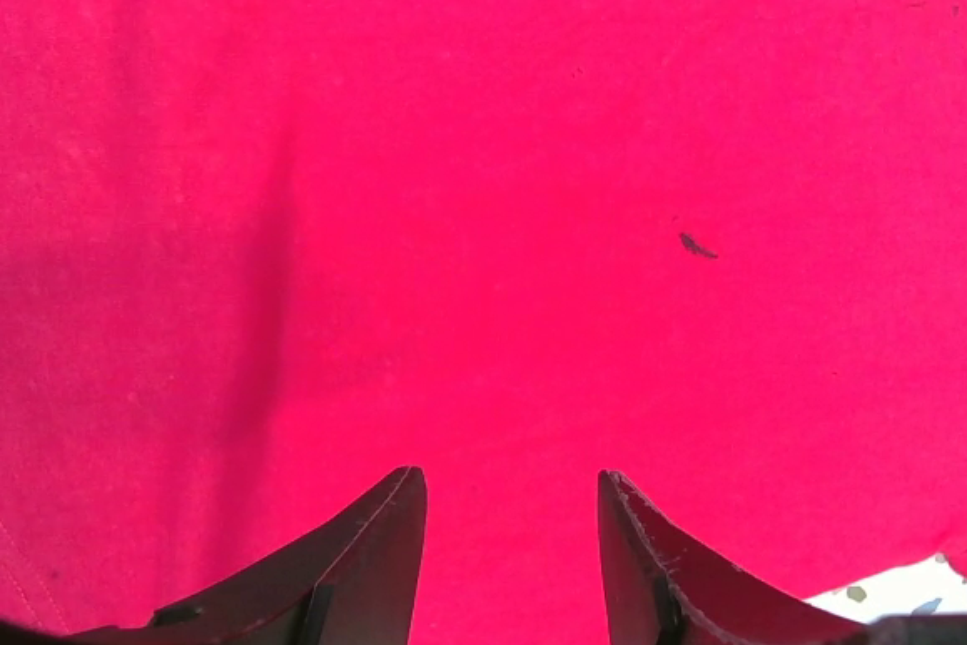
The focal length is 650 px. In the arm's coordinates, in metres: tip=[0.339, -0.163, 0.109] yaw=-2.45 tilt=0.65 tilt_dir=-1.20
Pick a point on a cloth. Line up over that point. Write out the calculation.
Cloth: pixel (343, 226)
Where the gripper would land: (459, 382)
Error right in the image ≈ -0.037 m
Error up in the image ≈ 0.055 m
Image right, in the arm's axes = (cos(yaw), sin(yaw)) = (cos(-2.45), sin(-2.45)) = (-0.770, -0.638)
Image up, in the arm's axes = (-sin(yaw), cos(yaw)) = (0.638, -0.770)
Move = error right × image right + error up × image up = -0.037 × (-0.770, -0.638) + 0.055 × (0.638, -0.770) = (0.064, -0.019) m
New position = tip + move = (0.339, -0.163) + (0.064, -0.019) = (0.403, -0.182) m
Length of the move = √(0.064² + (-0.019)²) = 0.067 m
Lined up before the move (within 0.02 m)? 0.067 ≥ 0.02, so no
